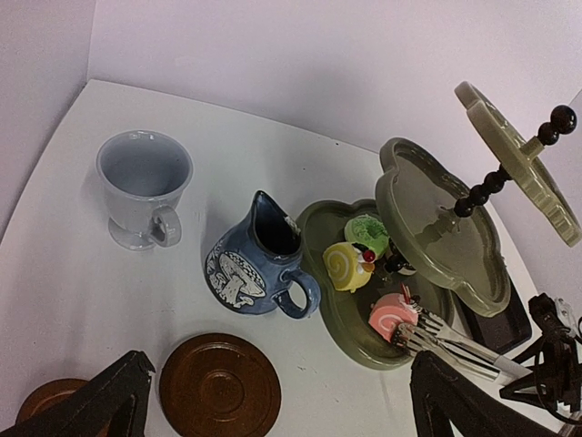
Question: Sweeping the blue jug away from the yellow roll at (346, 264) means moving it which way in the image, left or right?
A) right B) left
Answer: B) left

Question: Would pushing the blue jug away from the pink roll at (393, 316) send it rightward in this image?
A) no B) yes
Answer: A) no

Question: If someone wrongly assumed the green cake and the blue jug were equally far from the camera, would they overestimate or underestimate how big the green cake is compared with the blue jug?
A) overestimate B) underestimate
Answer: B) underestimate

